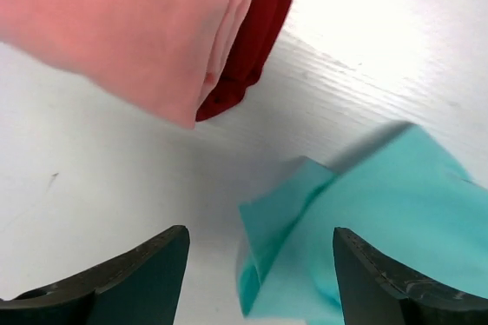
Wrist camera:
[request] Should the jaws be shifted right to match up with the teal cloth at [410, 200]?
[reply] Yes
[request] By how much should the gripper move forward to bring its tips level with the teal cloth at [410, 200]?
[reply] 58 mm
